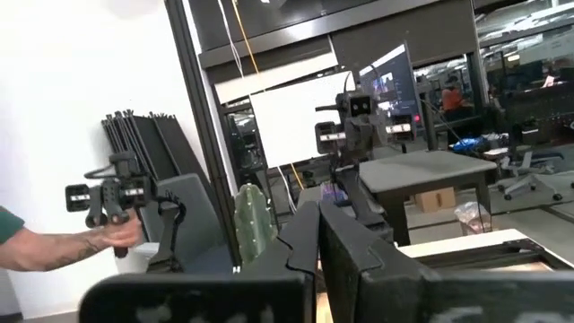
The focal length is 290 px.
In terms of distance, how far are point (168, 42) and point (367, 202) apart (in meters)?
3.639

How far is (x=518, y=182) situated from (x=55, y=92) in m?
4.885

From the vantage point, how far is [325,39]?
3548 millimetres

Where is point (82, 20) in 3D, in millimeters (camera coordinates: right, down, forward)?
(-2153, -1448, 2919)

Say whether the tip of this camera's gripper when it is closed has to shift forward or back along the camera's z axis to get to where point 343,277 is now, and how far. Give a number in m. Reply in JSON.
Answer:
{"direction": "back", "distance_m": 0.039}

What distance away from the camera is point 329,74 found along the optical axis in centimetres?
353.5

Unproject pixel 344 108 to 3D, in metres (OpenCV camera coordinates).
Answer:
(0.109, -0.114, 0.612)

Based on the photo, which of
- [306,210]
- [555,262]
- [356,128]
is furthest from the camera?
[555,262]

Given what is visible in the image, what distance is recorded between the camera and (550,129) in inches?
80.94

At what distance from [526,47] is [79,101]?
190.21 inches

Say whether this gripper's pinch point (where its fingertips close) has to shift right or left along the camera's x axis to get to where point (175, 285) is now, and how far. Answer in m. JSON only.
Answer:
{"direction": "left", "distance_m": 0.024}

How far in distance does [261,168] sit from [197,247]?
1.735 metres

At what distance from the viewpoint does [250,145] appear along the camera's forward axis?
3773 millimetres

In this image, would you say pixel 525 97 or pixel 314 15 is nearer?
pixel 525 97

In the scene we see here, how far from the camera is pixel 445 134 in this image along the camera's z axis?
3411 millimetres

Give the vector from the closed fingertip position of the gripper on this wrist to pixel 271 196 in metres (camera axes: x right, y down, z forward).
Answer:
(-0.283, 0.403, 3.531)

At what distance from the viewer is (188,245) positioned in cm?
204.4

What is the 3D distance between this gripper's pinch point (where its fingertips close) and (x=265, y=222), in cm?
43.8

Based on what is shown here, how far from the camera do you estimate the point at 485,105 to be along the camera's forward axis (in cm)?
332.9

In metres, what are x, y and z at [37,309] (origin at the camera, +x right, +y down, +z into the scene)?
(-2.589, 1.483, 2.901)

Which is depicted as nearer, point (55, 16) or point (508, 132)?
point (508, 132)

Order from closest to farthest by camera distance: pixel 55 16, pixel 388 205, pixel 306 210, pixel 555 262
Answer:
pixel 306 210, pixel 555 262, pixel 388 205, pixel 55 16

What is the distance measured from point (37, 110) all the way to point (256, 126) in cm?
211.7

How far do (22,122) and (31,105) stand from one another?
171 millimetres

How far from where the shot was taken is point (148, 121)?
3.074 meters

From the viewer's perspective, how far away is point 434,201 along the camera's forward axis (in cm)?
334.3
